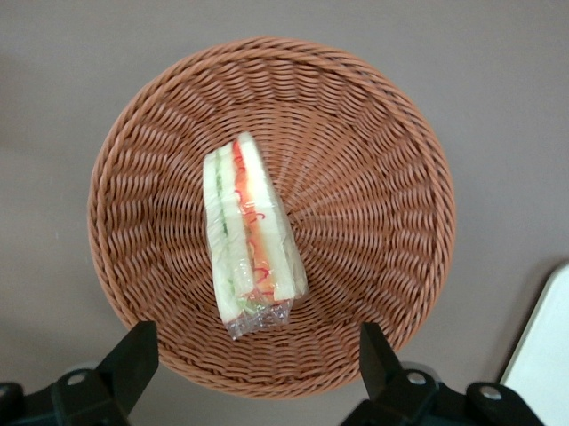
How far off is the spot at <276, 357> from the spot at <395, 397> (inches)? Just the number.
9.2
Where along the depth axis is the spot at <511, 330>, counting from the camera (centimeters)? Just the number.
34.3
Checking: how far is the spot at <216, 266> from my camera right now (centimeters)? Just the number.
22.2
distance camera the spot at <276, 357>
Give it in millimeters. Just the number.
313
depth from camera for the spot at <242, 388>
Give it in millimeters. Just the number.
292
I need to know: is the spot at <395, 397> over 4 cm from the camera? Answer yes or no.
yes
